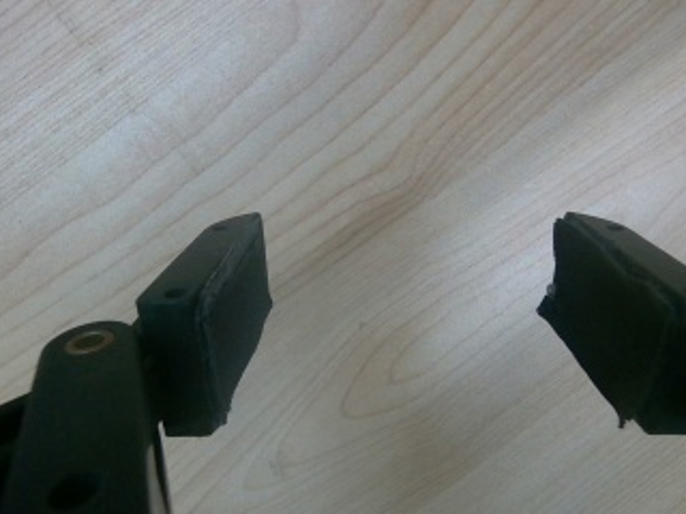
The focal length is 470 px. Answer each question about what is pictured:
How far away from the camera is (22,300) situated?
0.564 feet

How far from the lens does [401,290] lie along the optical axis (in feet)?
0.548

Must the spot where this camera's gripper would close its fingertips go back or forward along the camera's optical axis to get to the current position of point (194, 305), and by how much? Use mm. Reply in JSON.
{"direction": "back", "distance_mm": 34}

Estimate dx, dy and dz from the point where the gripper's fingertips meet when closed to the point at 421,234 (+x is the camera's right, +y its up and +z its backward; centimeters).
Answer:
(1.5, 0.4, -5.9)

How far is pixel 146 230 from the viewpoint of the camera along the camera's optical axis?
0.554ft

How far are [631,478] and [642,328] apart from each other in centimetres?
13.4

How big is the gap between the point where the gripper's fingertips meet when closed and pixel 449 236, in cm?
6.4

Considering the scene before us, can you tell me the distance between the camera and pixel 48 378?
0.219 feet

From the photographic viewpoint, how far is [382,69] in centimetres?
16.3

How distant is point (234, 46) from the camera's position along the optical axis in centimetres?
16.4

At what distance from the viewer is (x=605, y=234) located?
90mm

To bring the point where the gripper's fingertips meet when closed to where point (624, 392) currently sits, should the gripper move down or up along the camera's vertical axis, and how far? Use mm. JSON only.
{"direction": "down", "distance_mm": 29}

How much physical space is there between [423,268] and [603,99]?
89 mm

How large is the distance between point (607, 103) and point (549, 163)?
0.030m

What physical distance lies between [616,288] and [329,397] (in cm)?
11.4

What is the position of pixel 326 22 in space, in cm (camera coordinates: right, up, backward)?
(-0.5, 8.2, -16.2)

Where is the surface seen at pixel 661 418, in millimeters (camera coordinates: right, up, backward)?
(54, -28, -74)

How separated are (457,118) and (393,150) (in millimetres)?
26

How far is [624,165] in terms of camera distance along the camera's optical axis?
162mm

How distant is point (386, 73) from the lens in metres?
0.163

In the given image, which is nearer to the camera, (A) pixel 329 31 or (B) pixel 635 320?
(B) pixel 635 320

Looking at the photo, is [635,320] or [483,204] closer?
[635,320]

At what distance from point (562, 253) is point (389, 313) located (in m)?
0.076

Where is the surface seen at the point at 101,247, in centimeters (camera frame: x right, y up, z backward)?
(-8.4, 0.3, -17.0)
